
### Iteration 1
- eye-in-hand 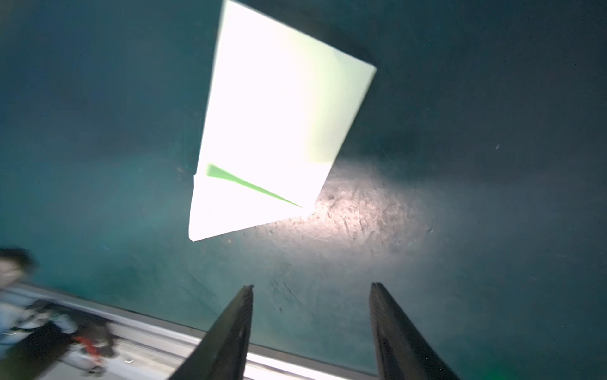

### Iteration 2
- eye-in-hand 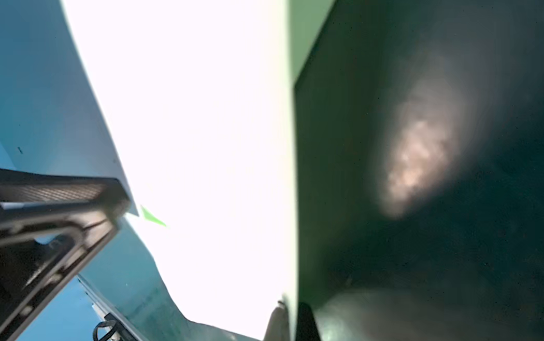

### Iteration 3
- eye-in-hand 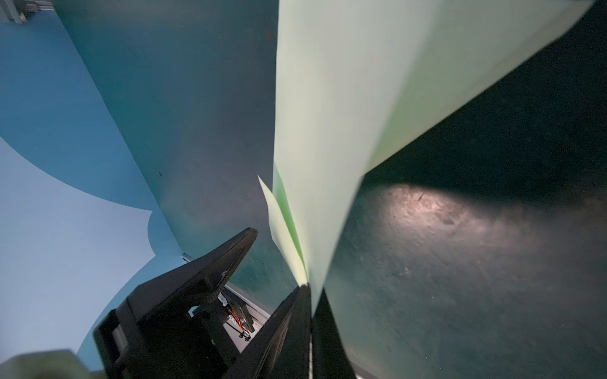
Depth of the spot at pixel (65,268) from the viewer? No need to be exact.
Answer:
525 millimetres from the camera.
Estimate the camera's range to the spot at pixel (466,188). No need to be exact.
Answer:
Roughly 90 millimetres from the viewpoint.
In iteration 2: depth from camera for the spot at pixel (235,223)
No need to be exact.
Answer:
Roughly 108 millimetres.
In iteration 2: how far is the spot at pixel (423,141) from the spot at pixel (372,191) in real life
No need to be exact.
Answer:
Looks like 16 millimetres.
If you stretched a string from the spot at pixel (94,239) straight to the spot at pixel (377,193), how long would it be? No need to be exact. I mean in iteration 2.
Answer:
It comes to 128 millimetres.
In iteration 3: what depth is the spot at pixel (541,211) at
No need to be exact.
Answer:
77 millimetres.
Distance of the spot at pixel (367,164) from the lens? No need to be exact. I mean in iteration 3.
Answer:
112 millimetres.
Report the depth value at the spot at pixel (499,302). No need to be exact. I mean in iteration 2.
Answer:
Roughly 61 millimetres from the viewpoint.
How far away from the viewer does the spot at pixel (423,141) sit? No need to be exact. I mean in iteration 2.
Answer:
55 millimetres, roughly.
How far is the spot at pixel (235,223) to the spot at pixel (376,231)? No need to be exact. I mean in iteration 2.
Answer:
Best guess: 48 millimetres.
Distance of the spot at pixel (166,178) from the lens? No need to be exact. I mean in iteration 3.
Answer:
Around 430 millimetres.
